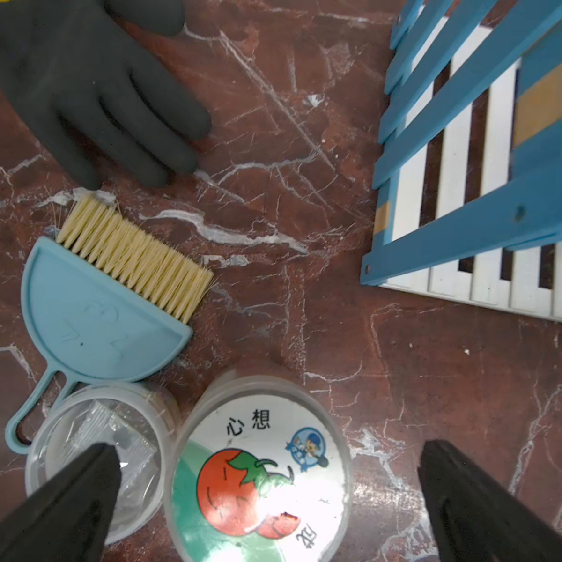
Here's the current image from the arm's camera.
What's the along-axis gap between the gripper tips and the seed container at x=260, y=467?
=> approximately 2.5 centimetres
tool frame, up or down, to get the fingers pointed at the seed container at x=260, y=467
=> down
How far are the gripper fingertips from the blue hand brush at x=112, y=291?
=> approximately 16.8 centimetres
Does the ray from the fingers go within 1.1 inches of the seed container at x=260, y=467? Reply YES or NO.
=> NO
